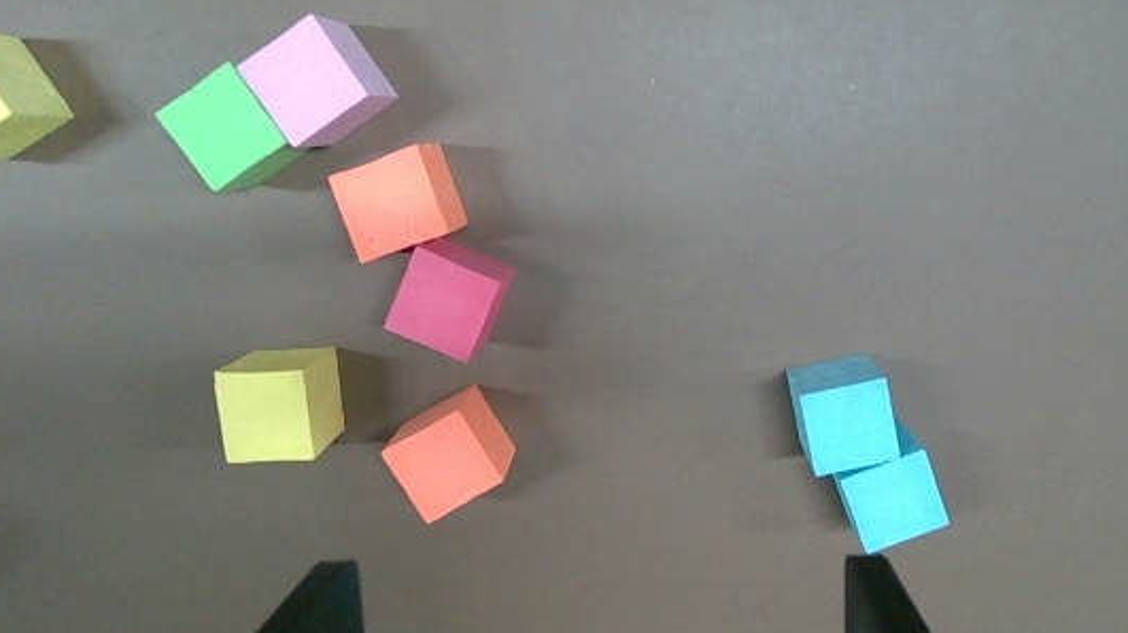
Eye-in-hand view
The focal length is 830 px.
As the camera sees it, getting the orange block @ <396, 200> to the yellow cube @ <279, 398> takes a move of 0.084 m left, 0.128 m down and 0.020 m forward.
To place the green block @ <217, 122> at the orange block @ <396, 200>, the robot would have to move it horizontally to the right in the image.
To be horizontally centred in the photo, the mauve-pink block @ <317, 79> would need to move right.
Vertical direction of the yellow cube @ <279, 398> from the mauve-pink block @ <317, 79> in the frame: down
